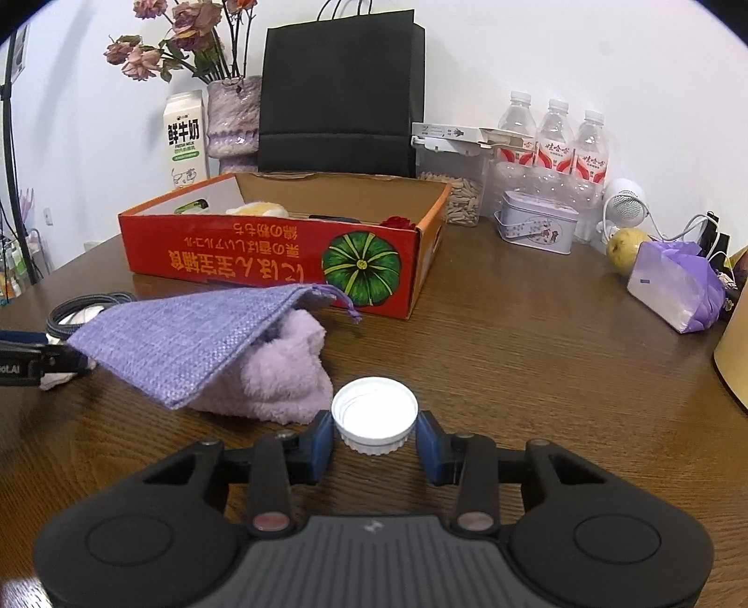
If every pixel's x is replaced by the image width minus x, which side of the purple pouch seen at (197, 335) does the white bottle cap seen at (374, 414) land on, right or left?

left

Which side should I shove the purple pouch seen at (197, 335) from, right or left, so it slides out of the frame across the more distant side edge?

left

